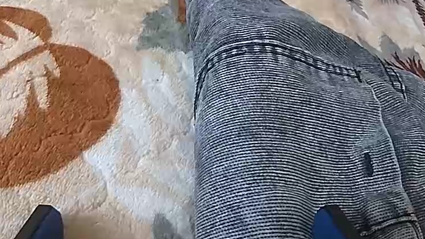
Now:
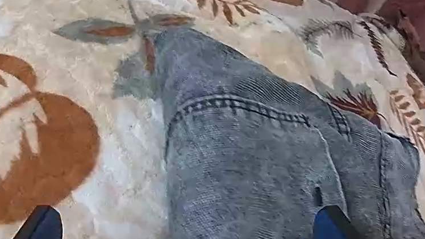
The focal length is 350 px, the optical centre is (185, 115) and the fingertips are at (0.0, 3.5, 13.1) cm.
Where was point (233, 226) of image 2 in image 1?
[272, 196]
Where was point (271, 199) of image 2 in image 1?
[315, 167]
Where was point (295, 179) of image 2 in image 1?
[342, 144]
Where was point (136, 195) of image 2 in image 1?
[160, 157]
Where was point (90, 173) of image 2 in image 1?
[106, 132]
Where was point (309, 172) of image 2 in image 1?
[358, 137]
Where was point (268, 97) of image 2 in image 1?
[314, 46]
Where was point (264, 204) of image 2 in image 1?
[307, 172]
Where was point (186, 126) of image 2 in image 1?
[218, 75]
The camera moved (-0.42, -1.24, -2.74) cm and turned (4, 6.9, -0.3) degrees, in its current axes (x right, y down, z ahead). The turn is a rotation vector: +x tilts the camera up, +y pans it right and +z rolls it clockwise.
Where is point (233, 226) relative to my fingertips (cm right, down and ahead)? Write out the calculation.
Same point in image 1: (272, 196)
Lens distortion: small
Corrected for the turn = (272, 196) rotated by (-4, -6.9, 0.3) degrees = (229, 220)
Shift in y = 220 - 226 = -6 px, too small to triangulate
Depth ≈ 14.0 cm
Right of the camera ≈ 2.0 cm
Down from the camera ≈ 4.6 cm
From the fingertips = (right, down, depth) - fingertips = (2.0, 4.6, 14.0) - (0.0, 3.5, 13.1) = (2.0, 1.1, 0.9) cm
If I closed now, would that point be between the fingertips? maybe
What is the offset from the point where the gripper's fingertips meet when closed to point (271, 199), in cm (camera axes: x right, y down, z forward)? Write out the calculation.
Same point in image 1: (315, 167)
Lens distortion: too large to triangulate
Depth ≈ 15.4 cm
Right of the camera ≈ 4.0 cm
Down from the camera ≈ 3.9 cm
From the fingertips = (right, down, depth) - fingertips = (4.0, 3.9, 15.4) - (0.0, 3.5, 13.1) = (4.0, 0.4, 2.3) cm
If I closed now, would that point be between the fingertips? no
